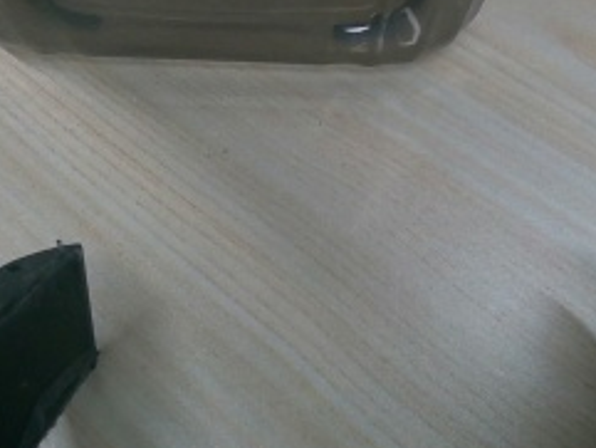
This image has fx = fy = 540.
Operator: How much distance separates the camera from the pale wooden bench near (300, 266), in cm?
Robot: Maybe 10.6 centimeters.
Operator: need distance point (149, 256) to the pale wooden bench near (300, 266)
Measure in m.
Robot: Around 0.030 meters.
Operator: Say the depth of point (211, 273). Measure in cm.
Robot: Around 10.6 centimeters.
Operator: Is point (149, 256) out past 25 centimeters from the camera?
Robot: no
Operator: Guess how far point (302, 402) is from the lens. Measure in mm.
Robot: I'd say 95 millimeters.
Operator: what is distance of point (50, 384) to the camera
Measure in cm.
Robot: 7.3 centimeters, roughly.
